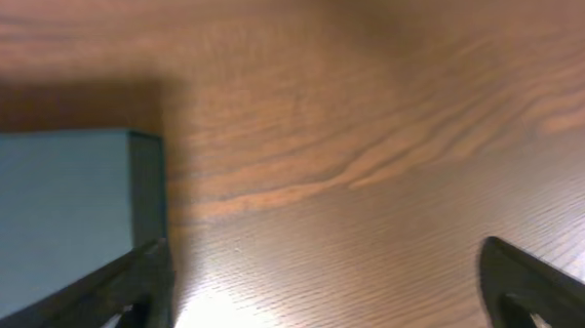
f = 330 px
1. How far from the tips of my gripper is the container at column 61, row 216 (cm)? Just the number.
21.0
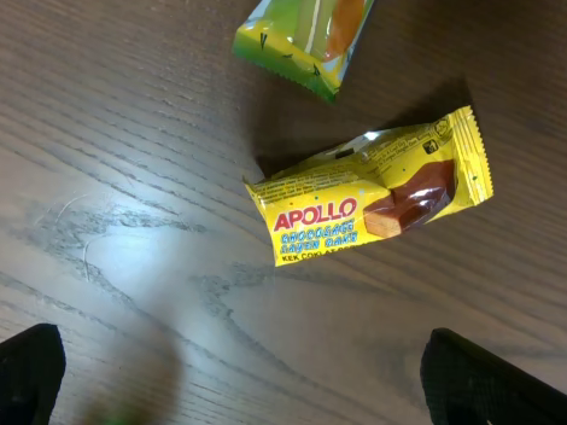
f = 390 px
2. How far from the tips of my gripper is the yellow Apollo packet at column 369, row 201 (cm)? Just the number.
11.1
